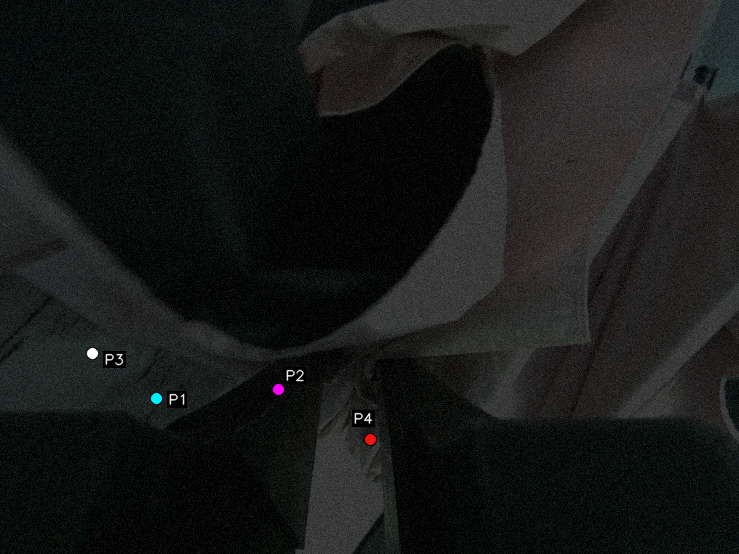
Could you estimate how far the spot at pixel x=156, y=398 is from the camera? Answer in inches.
4.7 in
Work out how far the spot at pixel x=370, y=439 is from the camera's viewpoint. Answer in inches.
6.2 in
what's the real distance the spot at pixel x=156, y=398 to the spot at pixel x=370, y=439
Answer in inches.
2.9 in
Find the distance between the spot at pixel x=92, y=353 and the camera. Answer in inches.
3.9 in
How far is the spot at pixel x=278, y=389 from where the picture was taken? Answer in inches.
3.6 in
